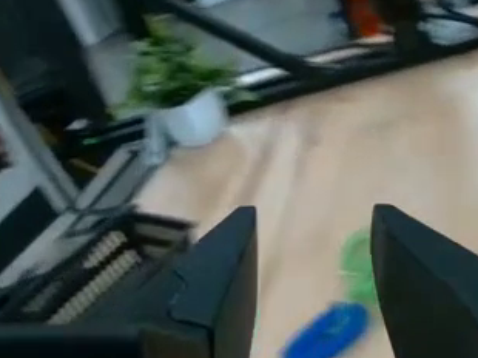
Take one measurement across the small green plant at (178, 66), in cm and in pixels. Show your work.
Real size ~ 10.6 cm
Endpoints: (175, 31), (182, 104)
Apparent size = sqrt((182 - 175)**2 + (104 - 31)**2) = 73 px
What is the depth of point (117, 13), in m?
0.72
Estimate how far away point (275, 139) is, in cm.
63.6
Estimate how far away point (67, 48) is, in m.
2.87
